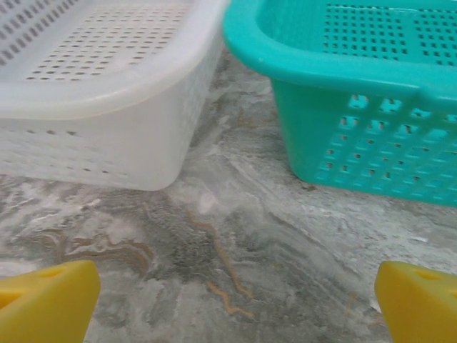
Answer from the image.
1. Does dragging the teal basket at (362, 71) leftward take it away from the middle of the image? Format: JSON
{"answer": "no"}
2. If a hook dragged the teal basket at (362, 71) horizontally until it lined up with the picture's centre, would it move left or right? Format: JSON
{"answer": "left"}
